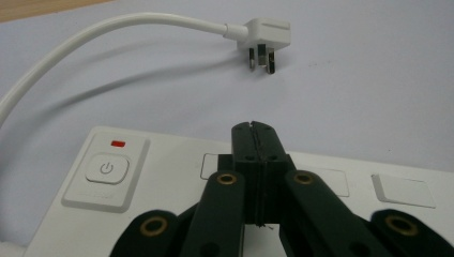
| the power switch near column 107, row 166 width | 0.7 inches |
